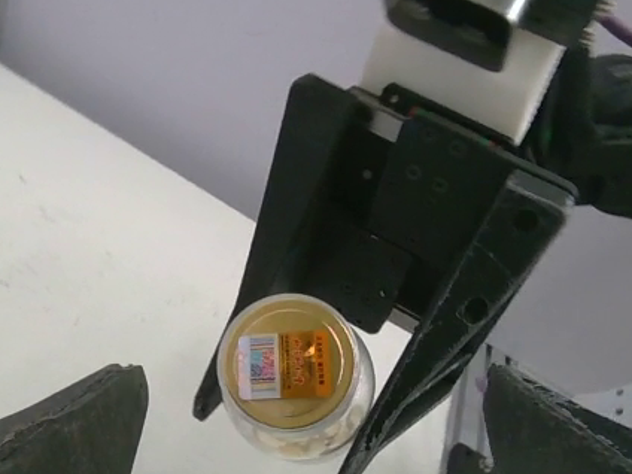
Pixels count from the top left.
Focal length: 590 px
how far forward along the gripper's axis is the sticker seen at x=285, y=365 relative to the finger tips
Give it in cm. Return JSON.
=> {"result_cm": 0.9}
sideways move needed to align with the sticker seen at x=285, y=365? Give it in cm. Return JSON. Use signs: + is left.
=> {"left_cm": 0.7}
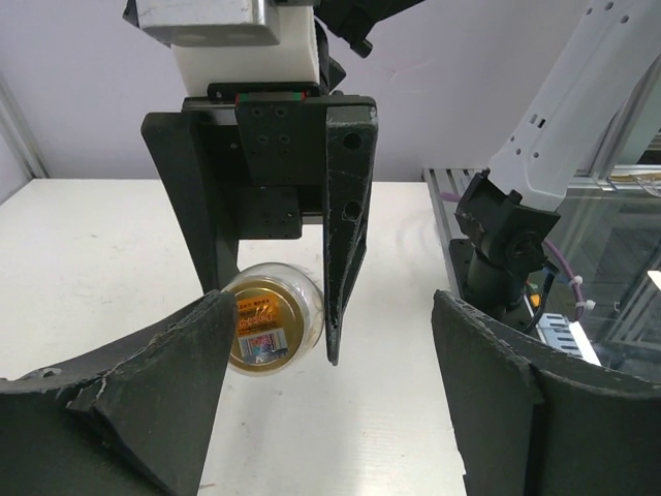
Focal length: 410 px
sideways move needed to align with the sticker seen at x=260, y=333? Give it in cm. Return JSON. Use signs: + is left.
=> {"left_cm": 2.7}
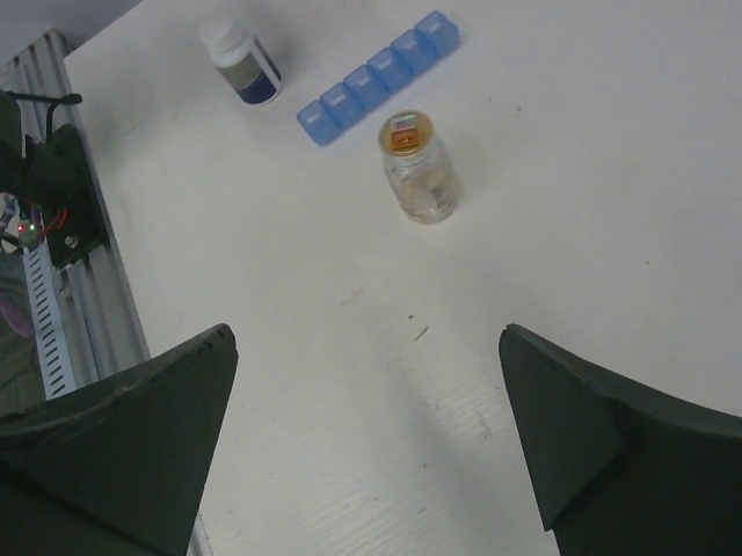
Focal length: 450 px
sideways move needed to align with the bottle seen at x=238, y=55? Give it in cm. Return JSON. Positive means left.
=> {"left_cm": 12.8}
